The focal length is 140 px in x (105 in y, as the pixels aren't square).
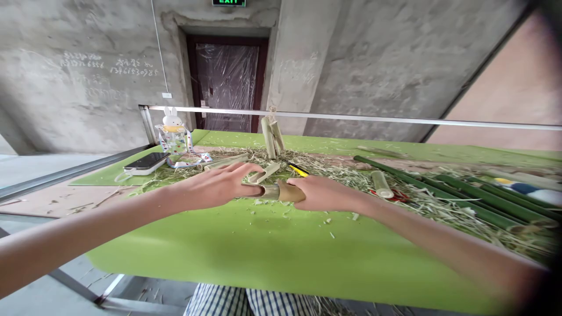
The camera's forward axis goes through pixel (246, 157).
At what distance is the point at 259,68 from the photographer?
70.11 inches

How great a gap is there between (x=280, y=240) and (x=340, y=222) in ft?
0.462

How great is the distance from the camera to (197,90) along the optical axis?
76.88 inches

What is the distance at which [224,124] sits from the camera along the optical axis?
7.325ft

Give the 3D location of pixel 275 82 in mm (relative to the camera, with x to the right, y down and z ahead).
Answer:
(321, -1121, 1572)

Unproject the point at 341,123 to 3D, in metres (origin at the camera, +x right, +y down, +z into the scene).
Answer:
(1.624, -0.772, 2.402)

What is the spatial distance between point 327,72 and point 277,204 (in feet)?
8.252

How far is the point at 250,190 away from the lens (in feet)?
0.707

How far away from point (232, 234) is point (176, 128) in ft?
1.818

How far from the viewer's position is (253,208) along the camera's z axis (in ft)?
1.043

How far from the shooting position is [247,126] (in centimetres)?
221.7

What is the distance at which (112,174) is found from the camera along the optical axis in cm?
44.1

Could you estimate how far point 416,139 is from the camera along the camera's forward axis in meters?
2.948

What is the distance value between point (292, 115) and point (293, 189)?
0.566 meters

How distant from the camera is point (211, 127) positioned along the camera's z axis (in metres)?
2.290

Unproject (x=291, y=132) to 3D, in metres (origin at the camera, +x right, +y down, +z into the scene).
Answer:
(0.576, -0.427, 1.816)
